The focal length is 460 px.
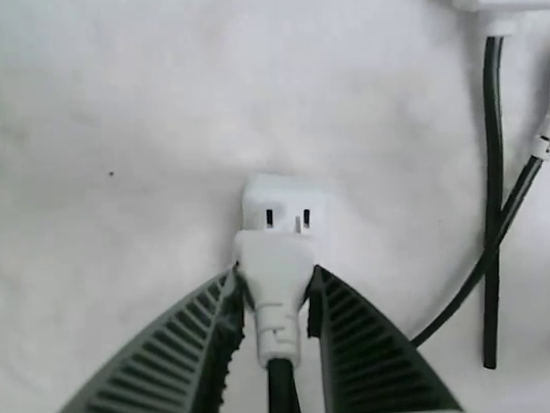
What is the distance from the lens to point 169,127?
15.9cm

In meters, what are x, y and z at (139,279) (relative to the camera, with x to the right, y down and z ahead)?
(-0.054, 0.029, 0.184)

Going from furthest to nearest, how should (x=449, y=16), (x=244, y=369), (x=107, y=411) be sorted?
(x=244, y=369) → (x=449, y=16) → (x=107, y=411)

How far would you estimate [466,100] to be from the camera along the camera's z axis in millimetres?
152

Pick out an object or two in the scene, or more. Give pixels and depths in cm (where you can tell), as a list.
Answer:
- small white outlet socket (283, 208): 15.5 cm
- white two-prong plug (276, 275)

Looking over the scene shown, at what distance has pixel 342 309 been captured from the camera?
110mm

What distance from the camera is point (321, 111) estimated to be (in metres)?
0.153

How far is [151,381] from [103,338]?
0.406 feet

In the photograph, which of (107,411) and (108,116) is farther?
(108,116)

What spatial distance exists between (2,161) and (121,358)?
107 mm

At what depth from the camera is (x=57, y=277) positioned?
0.604ft

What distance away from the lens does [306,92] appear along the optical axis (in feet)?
0.497

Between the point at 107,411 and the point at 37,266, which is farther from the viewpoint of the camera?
the point at 37,266

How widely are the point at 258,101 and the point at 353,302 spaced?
76 millimetres

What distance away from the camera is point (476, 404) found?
0.658ft

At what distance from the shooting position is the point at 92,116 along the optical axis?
154mm

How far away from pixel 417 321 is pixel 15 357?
171 mm

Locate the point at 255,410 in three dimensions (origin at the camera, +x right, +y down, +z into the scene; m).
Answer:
(-0.009, 0.092, 0.212)
